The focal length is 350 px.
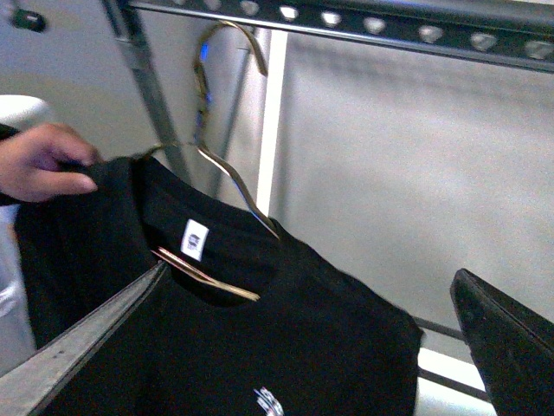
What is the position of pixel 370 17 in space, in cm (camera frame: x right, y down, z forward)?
(10.0, -20.8, 36.5)

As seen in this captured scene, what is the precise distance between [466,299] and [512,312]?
0.014 meters

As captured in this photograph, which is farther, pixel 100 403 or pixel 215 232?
pixel 215 232

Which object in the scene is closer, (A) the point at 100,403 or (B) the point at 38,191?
(A) the point at 100,403

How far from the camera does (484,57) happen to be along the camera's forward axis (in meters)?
0.357

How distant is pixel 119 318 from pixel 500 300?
8.9 centimetres

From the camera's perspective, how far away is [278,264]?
10.45 inches

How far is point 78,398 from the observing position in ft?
0.203

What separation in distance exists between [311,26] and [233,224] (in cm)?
25.3

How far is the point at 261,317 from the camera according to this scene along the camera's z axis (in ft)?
0.857

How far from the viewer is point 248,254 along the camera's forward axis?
0.895 ft

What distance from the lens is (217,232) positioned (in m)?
0.282

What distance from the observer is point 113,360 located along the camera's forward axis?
0.237ft

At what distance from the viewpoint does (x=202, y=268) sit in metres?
0.282

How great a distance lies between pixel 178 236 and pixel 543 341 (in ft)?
0.851

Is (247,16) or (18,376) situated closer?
(18,376)

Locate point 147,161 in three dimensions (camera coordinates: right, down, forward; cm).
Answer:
(-12.0, -4.8, 32.0)
